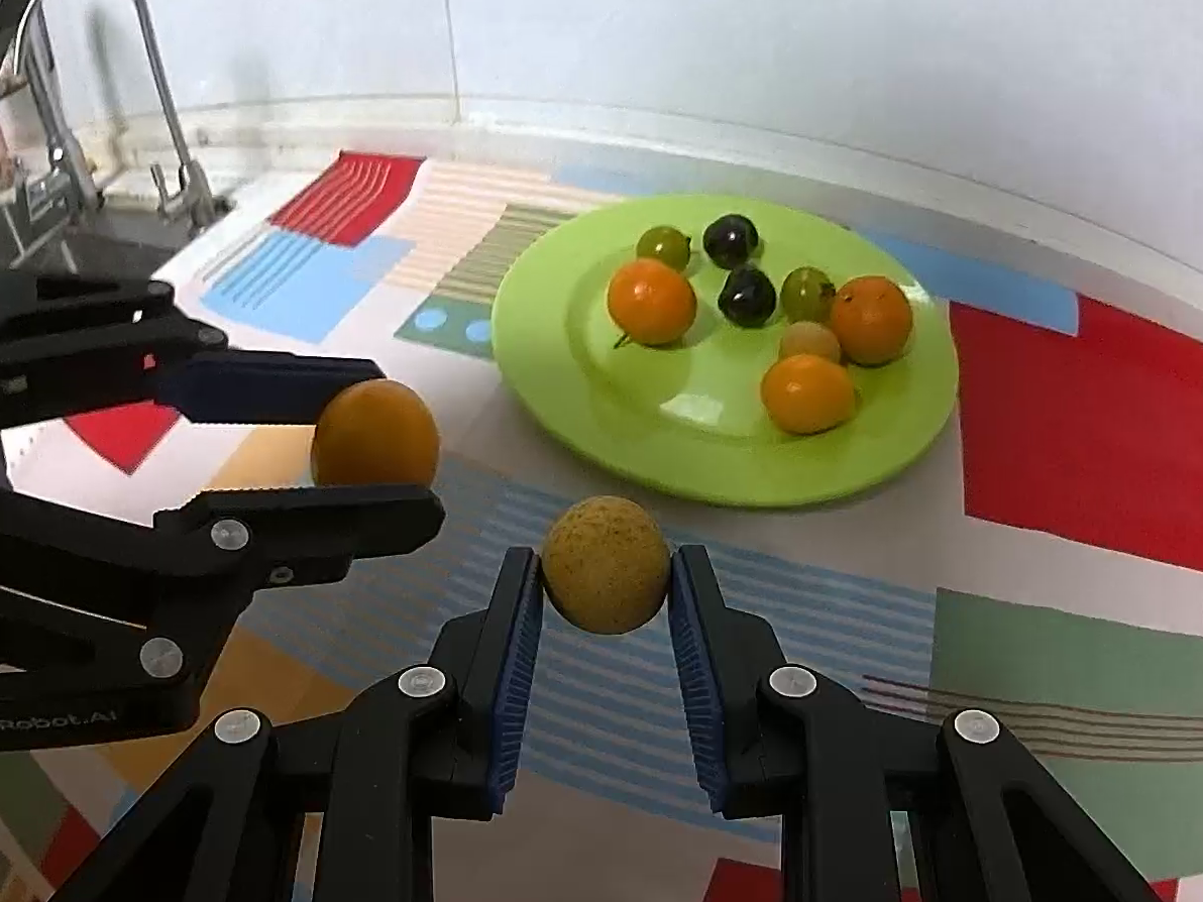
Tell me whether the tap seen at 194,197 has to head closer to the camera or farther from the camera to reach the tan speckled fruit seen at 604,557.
closer
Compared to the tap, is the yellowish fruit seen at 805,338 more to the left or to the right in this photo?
right
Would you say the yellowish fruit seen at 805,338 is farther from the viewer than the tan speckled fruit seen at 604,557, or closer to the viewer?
farther
